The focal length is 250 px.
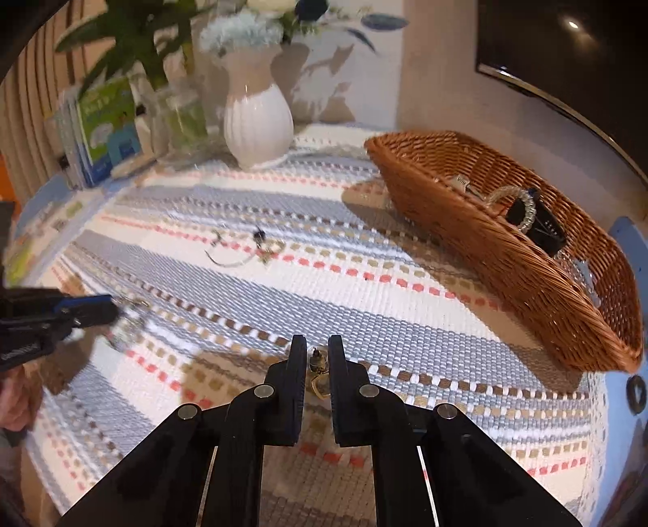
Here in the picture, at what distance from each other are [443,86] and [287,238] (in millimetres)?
318

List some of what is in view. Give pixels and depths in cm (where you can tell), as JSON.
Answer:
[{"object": "gold charm", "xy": [318, 383], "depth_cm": 12.1}, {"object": "basket", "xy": [527, 284], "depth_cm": 11.8}, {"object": "chain", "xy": [242, 251]}, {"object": "striped cloth", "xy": [405, 309], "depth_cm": 16.0}]

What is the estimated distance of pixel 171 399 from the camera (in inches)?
4.71

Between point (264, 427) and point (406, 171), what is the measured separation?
169 mm

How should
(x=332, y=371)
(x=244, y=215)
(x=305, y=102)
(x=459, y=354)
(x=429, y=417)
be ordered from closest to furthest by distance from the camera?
1. (x=429, y=417)
2. (x=332, y=371)
3. (x=459, y=354)
4. (x=244, y=215)
5. (x=305, y=102)

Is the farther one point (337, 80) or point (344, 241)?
point (337, 80)

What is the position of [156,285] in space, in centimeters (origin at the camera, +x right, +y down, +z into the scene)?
(-13.9, 0.8, 18.1)

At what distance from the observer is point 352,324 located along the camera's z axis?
0.506ft

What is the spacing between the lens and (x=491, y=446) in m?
0.045

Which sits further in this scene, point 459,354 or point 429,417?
point 459,354

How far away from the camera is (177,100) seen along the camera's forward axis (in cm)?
26.2

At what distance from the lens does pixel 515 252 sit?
0.353 ft

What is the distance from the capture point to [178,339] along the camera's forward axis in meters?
0.148

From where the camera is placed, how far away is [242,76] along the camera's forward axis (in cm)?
21.3

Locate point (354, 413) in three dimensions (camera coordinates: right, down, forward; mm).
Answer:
(11, 44, 72)

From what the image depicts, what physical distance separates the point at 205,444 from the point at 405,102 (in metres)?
0.422

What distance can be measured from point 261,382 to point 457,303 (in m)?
0.142

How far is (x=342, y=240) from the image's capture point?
207mm
